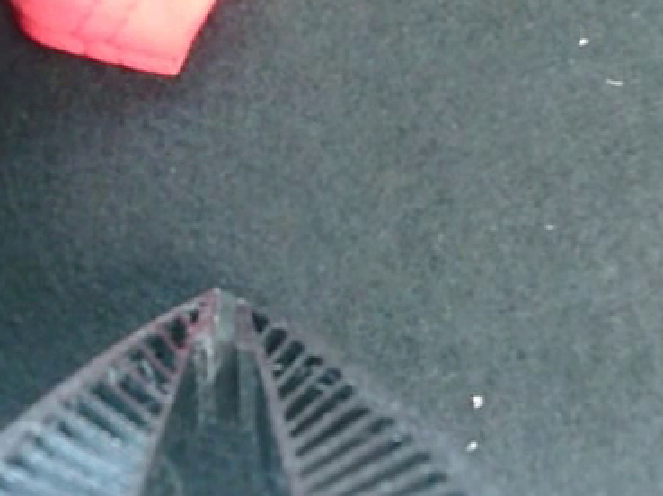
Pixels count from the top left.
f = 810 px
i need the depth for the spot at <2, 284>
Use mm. 166
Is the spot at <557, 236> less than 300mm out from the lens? Yes.
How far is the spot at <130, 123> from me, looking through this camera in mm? 168
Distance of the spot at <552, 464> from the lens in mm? 156
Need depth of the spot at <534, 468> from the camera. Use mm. 156
